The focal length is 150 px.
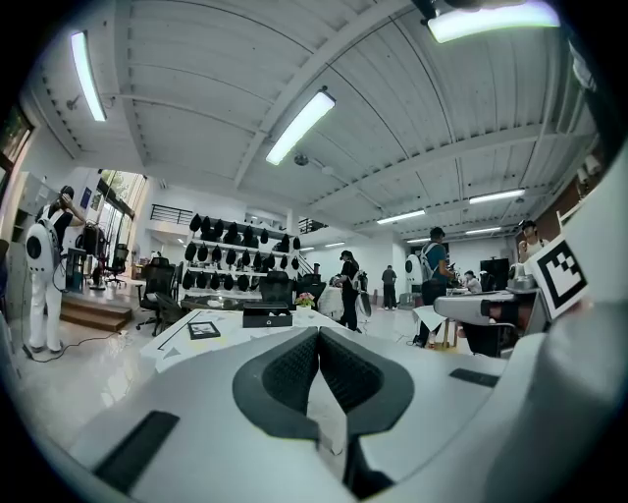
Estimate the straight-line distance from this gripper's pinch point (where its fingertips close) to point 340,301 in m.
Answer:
3.63

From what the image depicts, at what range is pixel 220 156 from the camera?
2014 mm

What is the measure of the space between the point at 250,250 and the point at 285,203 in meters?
1.59

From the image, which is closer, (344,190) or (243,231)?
(243,231)

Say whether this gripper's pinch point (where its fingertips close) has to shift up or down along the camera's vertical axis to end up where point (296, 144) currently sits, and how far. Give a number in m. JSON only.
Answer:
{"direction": "up", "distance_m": 1.638}

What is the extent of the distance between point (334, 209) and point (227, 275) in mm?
3109

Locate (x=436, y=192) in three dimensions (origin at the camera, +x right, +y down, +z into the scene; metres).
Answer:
(2.583, -1.321, 2.565)

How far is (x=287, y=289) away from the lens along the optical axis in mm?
2136

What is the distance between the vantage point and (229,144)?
1.79 meters

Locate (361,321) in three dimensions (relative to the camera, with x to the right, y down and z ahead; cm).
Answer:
(106.0, 161.7, 323.6)

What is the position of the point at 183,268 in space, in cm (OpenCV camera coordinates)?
(-187.9, 22.1, 169.0)

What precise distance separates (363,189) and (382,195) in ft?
2.37

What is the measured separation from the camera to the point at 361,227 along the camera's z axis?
4.70 meters

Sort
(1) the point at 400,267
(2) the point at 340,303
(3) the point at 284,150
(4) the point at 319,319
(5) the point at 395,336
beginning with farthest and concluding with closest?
(1) the point at 400,267
(2) the point at 340,303
(5) the point at 395,336
(3) the point at 284,150
(4) the point at 319,319

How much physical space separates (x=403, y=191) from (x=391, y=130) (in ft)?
5.29

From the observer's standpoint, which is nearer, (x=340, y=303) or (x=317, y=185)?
(x=317, y=185)

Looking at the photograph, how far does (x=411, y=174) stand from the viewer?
2.22m

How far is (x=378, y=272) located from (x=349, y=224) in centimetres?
194.5

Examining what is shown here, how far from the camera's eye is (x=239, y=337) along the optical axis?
1.592 ft

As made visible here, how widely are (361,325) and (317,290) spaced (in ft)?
5.02

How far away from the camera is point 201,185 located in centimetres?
236.3

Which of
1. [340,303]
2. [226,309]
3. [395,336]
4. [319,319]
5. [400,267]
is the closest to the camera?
[319,319]

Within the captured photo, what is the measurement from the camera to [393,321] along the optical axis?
3129 mm

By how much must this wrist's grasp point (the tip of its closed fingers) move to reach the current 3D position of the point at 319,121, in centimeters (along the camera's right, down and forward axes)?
(2.7, -168.2, 136.9)

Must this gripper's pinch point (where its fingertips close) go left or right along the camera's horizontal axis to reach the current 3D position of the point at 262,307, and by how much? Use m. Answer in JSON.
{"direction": "left", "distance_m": 0.309}

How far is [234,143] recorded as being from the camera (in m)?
1.78

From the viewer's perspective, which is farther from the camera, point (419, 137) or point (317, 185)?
point (317, 185)
